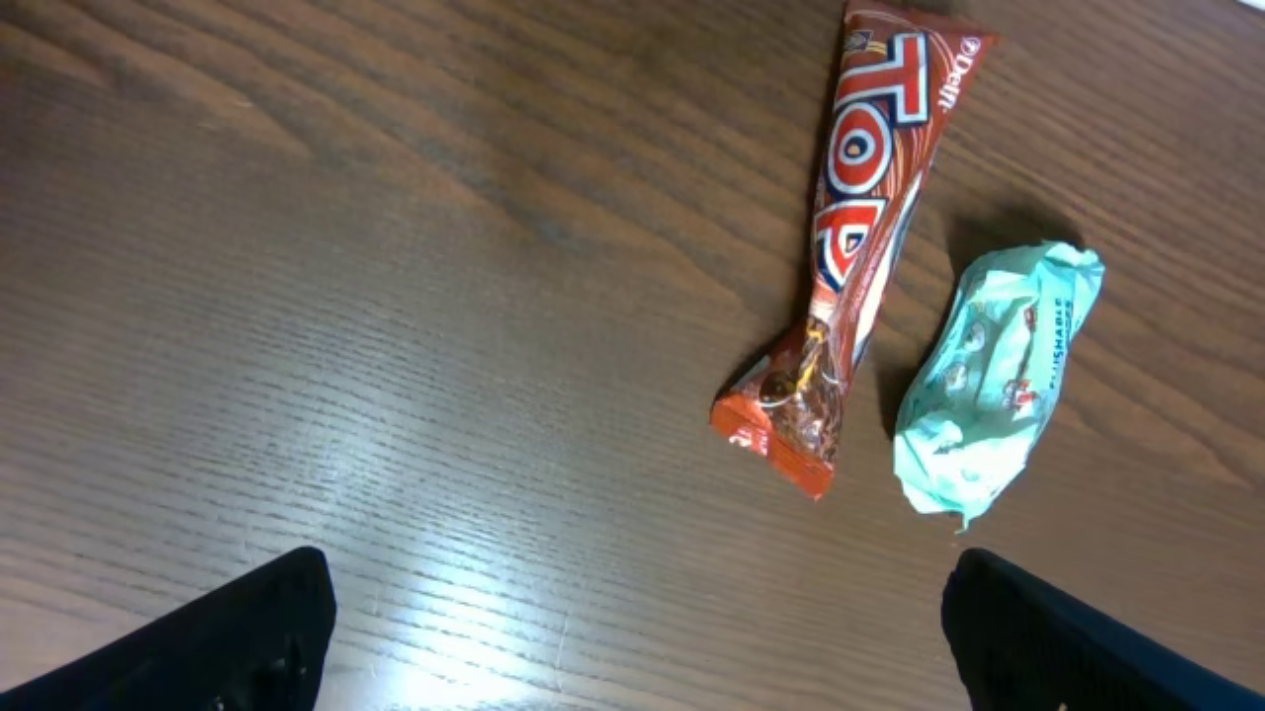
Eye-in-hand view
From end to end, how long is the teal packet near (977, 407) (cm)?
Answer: Approx. 11.3 centimetres
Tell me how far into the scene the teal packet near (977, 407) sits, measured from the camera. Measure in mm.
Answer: Approx. 242 millimetres
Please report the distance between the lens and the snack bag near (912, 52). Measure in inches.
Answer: Approx. 8.4 inches
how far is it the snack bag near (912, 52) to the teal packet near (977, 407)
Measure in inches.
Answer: Approx. 5.1 inches
